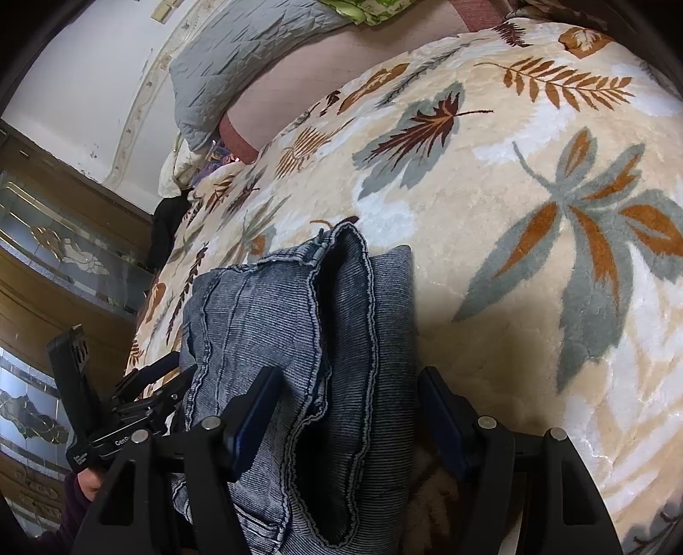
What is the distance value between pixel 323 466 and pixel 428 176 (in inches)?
7.71

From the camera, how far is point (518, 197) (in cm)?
11.8

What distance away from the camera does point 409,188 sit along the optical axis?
18.2 cm

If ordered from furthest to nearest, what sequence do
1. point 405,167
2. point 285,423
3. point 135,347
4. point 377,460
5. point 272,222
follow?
point 135,347 → point 272,222 → point 405,167 → point 285,423 → point 377,460

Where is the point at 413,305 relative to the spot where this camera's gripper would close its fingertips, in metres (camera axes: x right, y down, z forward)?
(0.034, -0.035, 0.008)

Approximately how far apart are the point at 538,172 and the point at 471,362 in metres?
0.12

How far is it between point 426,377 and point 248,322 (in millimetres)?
98

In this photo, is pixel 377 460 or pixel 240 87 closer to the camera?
pixel 377 460

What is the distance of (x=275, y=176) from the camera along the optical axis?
0.39 m

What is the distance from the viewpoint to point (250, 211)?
37.9cm

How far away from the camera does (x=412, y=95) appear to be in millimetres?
238

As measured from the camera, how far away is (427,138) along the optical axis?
19.3 centimetres

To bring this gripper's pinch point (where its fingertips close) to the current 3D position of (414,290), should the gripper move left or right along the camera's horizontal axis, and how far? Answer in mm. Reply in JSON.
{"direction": "right", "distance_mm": 37}

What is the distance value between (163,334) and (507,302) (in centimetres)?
58.1

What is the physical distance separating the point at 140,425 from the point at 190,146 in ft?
2.62

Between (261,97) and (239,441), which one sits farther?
(261,97)

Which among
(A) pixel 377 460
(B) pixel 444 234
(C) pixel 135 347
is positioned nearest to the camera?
(A) pixel 377 460

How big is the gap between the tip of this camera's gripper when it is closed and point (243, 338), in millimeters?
62

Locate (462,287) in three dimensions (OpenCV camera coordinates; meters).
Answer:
(0.059, -0.007, 0.125)

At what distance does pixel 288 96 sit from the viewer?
0.47 meters

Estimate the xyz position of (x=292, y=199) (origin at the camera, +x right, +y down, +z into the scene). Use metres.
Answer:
(-0.067, -0.128, 0.308)

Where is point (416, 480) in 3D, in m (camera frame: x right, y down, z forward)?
(0.032, 0.083, 0.098)

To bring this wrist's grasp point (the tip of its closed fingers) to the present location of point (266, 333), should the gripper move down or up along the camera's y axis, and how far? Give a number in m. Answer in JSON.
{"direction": "up", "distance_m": 0.020}

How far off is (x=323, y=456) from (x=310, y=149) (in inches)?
15.51

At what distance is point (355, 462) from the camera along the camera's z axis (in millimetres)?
91

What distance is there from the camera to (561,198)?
0.10 meters
